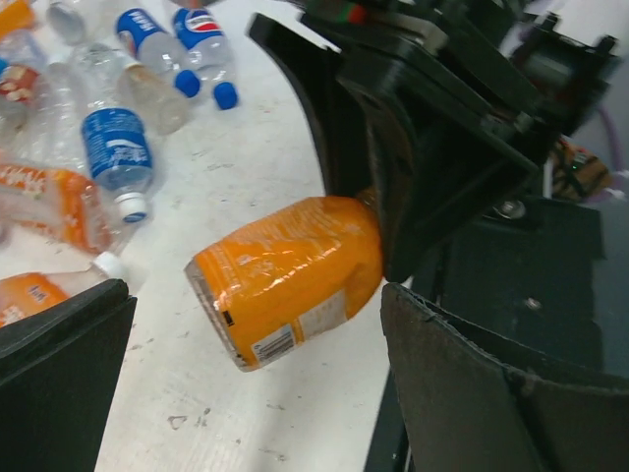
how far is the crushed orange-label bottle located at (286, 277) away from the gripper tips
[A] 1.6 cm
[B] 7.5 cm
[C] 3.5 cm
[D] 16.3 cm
[C]
